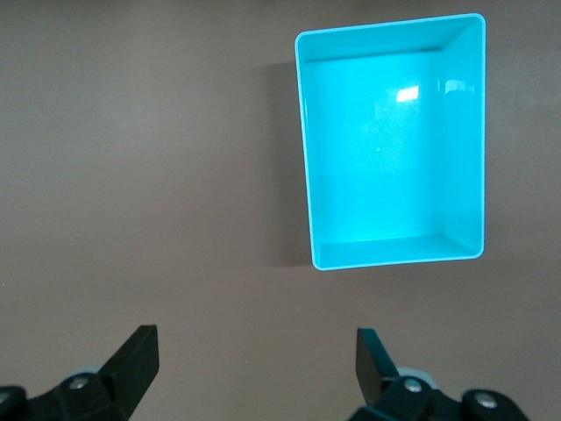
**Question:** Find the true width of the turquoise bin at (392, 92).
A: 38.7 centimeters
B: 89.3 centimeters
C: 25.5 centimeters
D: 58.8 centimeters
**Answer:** C

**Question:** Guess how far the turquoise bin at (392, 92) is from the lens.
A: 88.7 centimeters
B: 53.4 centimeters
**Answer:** B

